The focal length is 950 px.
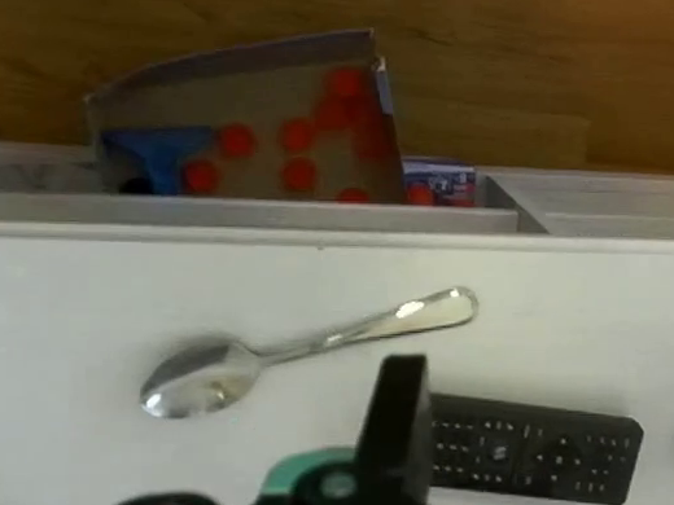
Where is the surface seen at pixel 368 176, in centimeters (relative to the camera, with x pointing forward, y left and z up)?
(106.0, -3.7, 8.3)

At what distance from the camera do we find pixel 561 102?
1.161 meters

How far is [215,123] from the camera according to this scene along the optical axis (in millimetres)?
1053

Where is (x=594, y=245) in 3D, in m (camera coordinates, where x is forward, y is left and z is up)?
(0.552, -0.153, 0.004)

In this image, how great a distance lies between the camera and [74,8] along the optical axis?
44.20 inches

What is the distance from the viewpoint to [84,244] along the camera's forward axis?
1.795 ft

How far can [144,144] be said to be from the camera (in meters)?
1.045

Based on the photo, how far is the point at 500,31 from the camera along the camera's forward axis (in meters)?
1.135

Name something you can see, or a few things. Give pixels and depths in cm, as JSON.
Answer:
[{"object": "silver spoon", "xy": [310, 345], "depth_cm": 56.1}, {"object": "black remote", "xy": [537, 448], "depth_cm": 55.9}]

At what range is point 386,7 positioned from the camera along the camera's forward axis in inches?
44.34

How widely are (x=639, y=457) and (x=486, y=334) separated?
13.5cm

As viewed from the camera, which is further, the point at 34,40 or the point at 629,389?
the point at 34,40

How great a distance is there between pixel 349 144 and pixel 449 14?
0.707 ft

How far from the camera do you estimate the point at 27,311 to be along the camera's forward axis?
21.86 inches

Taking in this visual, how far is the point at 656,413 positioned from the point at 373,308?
194mm

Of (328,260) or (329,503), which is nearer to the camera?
(329,503)

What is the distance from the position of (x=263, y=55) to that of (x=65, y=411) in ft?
1.863
